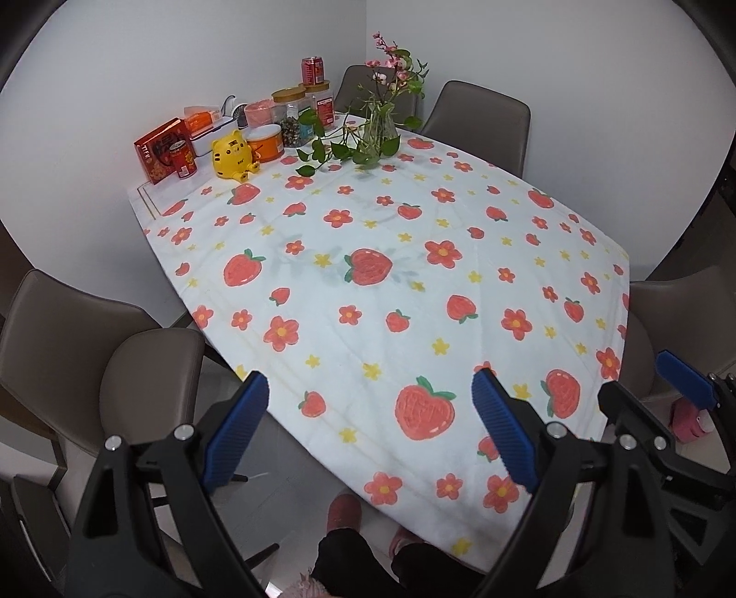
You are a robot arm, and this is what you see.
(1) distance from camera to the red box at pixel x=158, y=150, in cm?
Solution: About 61.4 centimetres from the camera.
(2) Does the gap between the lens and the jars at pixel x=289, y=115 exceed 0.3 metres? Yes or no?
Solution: yes
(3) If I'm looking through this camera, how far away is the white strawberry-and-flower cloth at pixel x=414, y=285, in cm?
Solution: That's 44.9 centimetres.
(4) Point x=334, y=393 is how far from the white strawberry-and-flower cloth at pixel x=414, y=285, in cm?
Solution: 21.0 centimetres or so.
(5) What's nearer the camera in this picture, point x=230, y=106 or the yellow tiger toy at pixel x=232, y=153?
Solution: The closer one is the yellow tiger toy at pixel x=232, y=153.
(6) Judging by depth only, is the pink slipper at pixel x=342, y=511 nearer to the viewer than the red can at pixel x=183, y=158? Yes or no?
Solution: no
